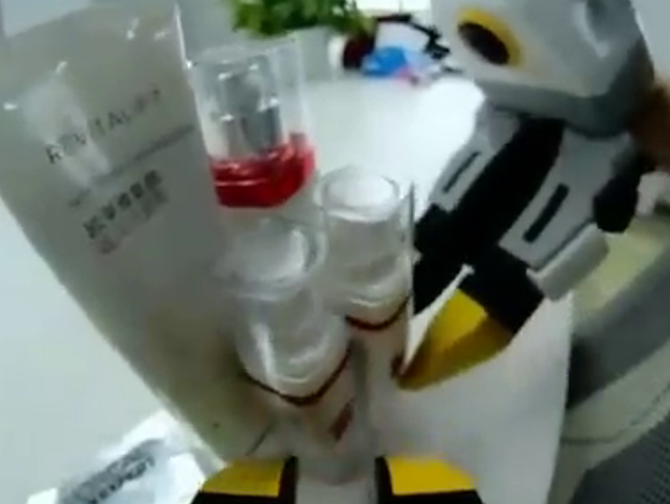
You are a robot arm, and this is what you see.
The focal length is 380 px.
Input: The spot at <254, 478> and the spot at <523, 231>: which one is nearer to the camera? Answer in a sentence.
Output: Measured from the camera, the closer of the spot at <254, 478> and the spot at <523, 231> is the spot at <254, 478>.
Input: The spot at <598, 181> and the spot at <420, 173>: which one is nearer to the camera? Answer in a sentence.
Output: Measured from the camera, the closer of the spot at <598, 181> and the spot at <420, 173> is the spot at <598, 181>.
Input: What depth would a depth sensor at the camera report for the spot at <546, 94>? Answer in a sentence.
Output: The estimated depth of the spot at <546, 94> from the camera is 113 mm.
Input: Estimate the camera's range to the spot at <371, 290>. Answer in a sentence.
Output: The z-distance from the camera to the spot at <371, 290> is 108 mm.
